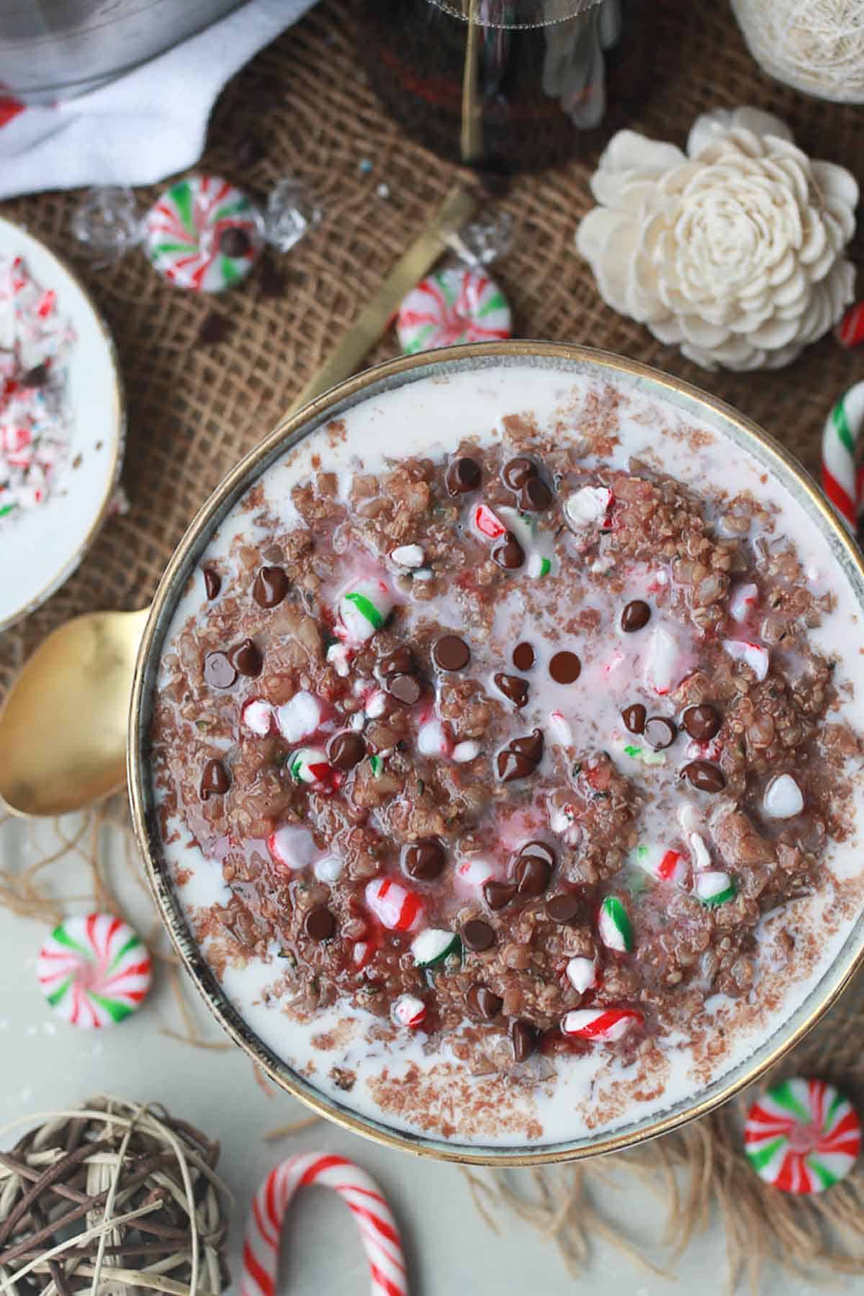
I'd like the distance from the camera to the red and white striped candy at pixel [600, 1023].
The red and white striped candy at pixel [600, 1023] lies at roughly 36.5 centimetres from the camera.
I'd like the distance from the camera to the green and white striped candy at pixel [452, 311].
The green and white striped candy at pixel [452, 311] lies at roughly 43.2 centimetres from the camera.
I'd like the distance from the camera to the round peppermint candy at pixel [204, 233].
The round peppermint candy at pixel [204, 233] lies at roughly 43.5 centimetres from the camera.
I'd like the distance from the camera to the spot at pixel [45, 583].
The spot at pixel [45, 583] lies at roughly 42.7 centimetres from the camera.
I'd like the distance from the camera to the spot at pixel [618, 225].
The spot at pixel [618, 225] lies at roughly 41.6 centimetres from the camera.
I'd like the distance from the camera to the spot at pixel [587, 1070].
The spot at pixel [587, 1070] lies at roughly 37.3 centimetres from the camera.
